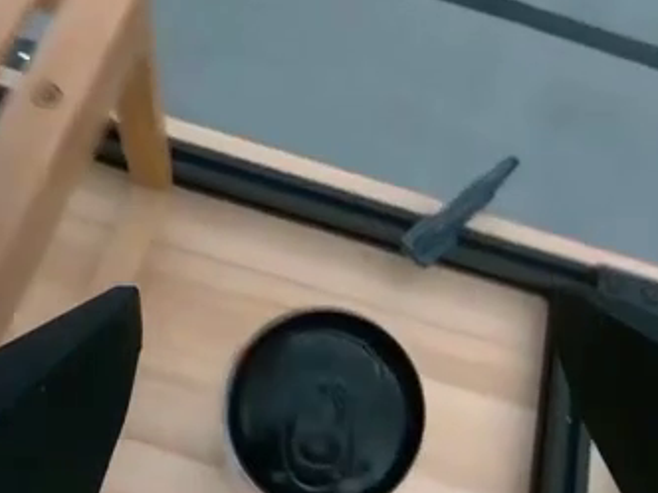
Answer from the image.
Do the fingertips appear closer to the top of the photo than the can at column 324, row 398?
yes
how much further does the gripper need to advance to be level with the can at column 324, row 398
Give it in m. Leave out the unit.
0.057
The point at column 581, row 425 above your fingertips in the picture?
no
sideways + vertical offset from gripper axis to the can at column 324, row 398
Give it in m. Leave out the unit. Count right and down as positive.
-0.001, 0.064
